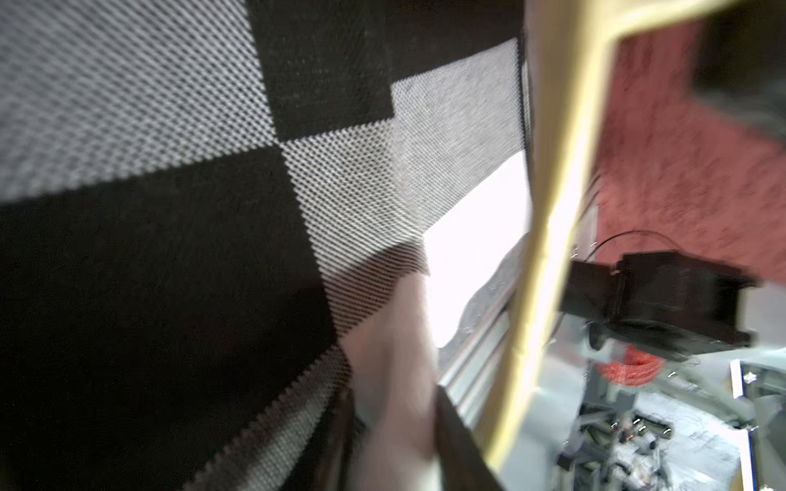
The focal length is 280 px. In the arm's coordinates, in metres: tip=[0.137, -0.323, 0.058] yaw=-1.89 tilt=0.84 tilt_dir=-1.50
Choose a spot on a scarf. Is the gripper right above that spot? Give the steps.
Scarf: at (170, 212)
Spot straight below the gripper: (390, 399)
Offset right in the image ≈ -0.050 m
Offset up in the image ≈ 0.062 m
Image right, in the arm's axes = (cos(yaw), sin(yaw)) = (cos(-1.89), sin(-1.89)) = (-0.314, -0.949)
Image up, in the arm's axes = (-sin(yaw), cos(yaw)) = (0.949, -0.314)
Move = offset right × image right + offset up × image up = -0.050 × (-0.314, -0.949) + 0.062 × (0.949, -0.314) = (0.075, 0.028) m
Target = tip + move = (0.137, -0.323) + (0.075, 0.028) = (0.212, -0.295) m
Length of the move = √(0.075² + 0.028²) = 0.080 m
Lined up (within 0.02 m)? 0.080 ≥ 0.02, so no
